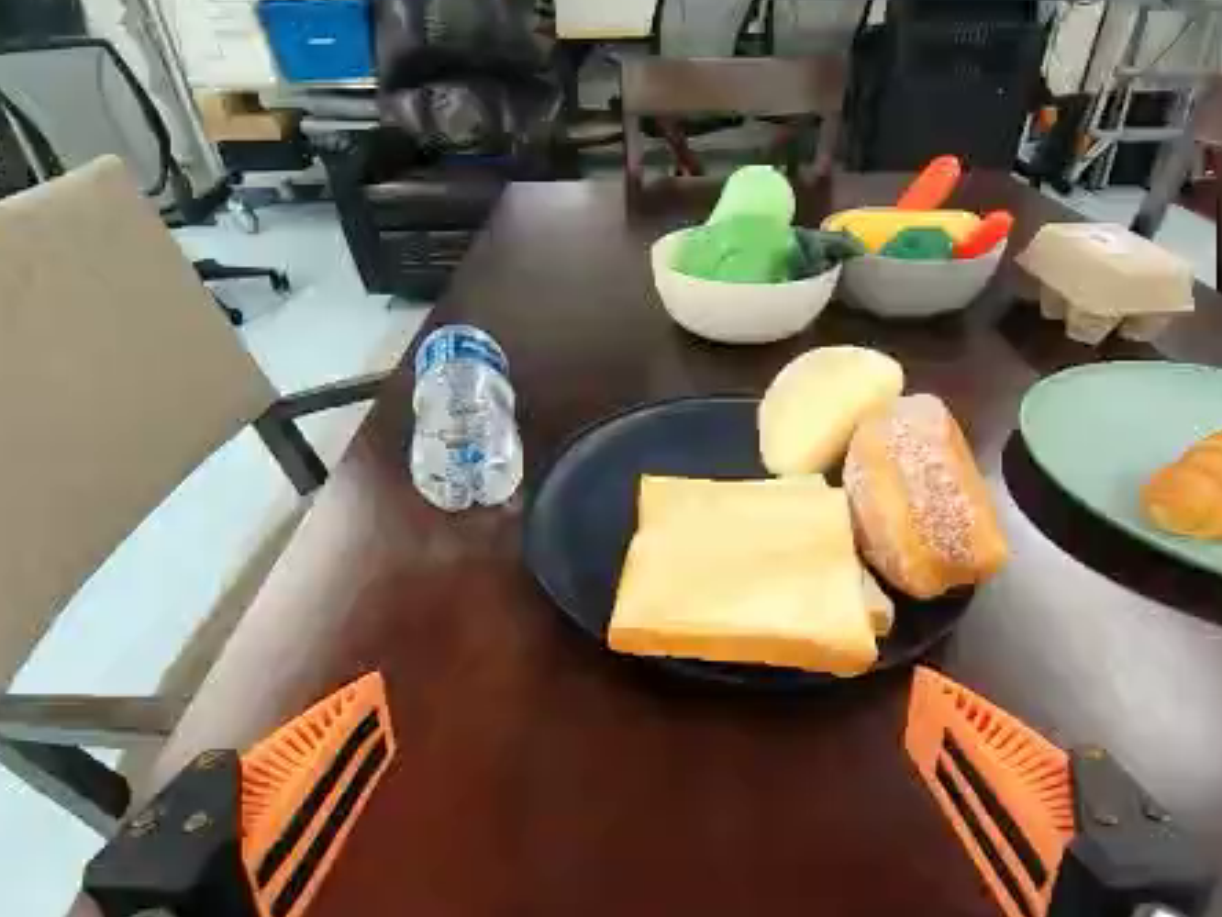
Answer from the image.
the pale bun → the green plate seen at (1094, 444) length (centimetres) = 19.9
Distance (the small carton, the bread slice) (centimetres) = 46.8
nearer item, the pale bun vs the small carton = pale bun
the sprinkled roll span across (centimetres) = 6.2
